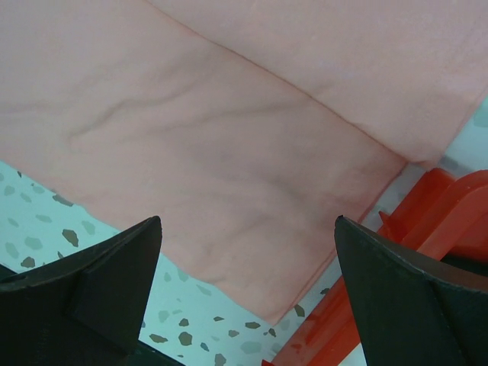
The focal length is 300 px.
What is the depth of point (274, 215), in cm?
22.9
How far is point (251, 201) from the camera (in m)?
0.228
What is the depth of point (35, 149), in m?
0.249
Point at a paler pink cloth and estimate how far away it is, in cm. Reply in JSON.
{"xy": [255, 127], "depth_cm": 20.8}
